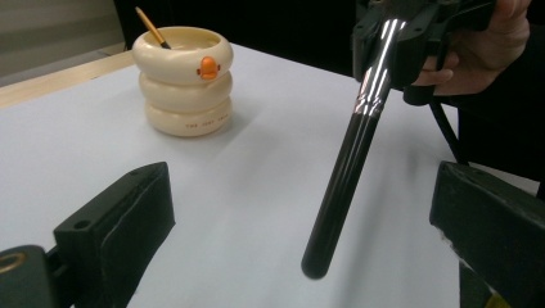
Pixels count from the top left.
closest between the spot at pixel (31, 195) and the spot at pixel (41, 71) - The spot at pixel (31, 195)
real distance the spot at pixel (31, 195) to the spot at pixel (315, 81) - 405 mm
Euclidean the spot at pixel (41, 71)–the spot at pixel (307, 205) - 1574 mm
the spot at pixel (23, 31) z-depth - 1187 mm
direct distance the spot at pixel (393, 158)–the spot at pixel (370, 285) - 172 mm
the spot at pixel (393, 158) camera range - 330 mm
camera proximity the spot at pixel (307, 205) vs the spot at pixel (370, 285) - The spot at pixel (370, 285)
viewer distance to the spot at pixel (315, 81) - 479 mm
